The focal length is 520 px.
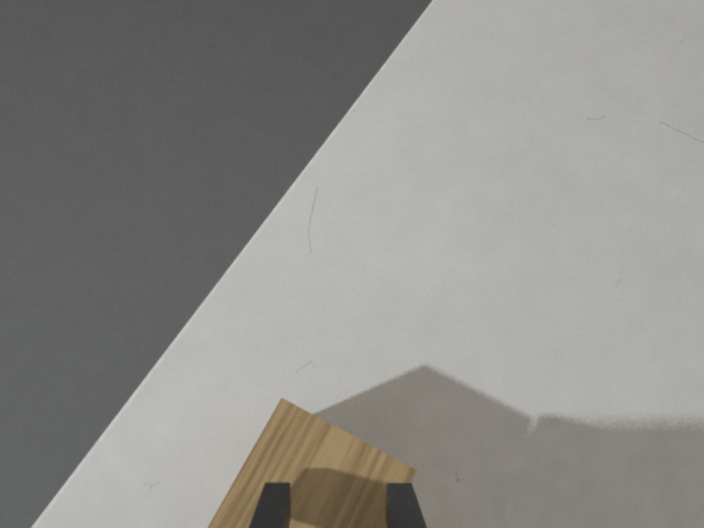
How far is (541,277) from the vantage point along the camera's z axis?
0.210 m

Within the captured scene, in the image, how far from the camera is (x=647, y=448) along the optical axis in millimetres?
182

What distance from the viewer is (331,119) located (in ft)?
4.040

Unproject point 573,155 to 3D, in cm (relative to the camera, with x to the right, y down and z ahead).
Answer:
(10.2, -5.0, 24.1)

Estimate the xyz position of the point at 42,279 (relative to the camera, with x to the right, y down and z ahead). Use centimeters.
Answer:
(-58.3, 3.0, 98.8)

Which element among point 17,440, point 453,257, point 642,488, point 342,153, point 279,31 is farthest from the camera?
point 279,31

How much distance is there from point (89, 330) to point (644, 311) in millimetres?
955

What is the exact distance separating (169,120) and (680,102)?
3.674 ft

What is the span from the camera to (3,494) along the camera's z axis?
2.686ft

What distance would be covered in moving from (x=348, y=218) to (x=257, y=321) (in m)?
0.057

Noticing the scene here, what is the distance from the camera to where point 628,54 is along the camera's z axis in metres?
0.277

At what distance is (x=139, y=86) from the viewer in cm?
123.0

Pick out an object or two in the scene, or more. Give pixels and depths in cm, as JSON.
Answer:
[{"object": "cube", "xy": [316, 474], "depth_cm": 13.2}]

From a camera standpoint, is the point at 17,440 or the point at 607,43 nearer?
the point at 607,43

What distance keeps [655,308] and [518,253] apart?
5.7 centimetres

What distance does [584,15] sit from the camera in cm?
28.9

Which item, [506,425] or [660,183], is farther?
[660,183]

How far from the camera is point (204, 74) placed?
1.265 m
